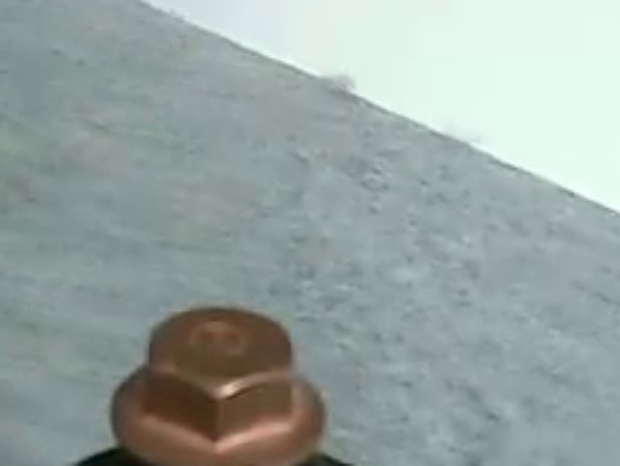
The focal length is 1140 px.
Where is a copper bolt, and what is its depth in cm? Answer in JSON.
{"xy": [218, 414], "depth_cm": 11.3}
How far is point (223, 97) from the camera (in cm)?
47.9
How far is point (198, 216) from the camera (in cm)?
39.7
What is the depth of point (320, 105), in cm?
49.2
